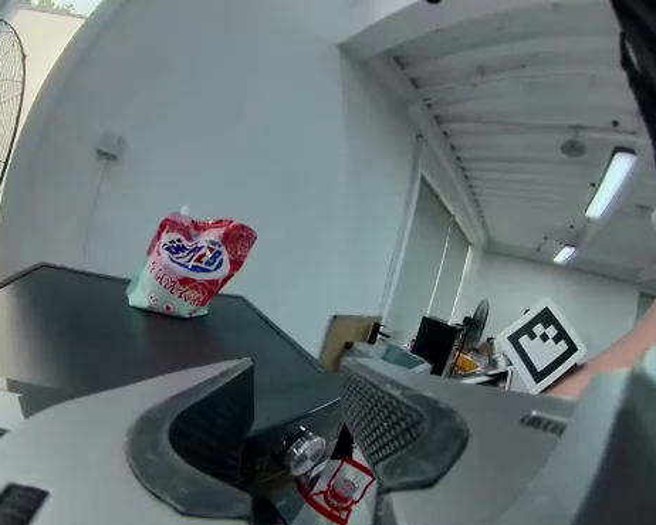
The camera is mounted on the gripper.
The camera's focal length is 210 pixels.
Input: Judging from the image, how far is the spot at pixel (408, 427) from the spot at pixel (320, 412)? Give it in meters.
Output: 0.231m
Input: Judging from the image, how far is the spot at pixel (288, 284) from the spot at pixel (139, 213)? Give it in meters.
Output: 0.770m
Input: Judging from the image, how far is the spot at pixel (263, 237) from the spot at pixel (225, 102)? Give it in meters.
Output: 0.631m
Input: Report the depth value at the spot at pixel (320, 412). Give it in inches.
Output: 10.1in
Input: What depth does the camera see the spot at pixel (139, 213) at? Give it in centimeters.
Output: 59.4cm
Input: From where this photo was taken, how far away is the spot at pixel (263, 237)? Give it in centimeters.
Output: 96.8cm
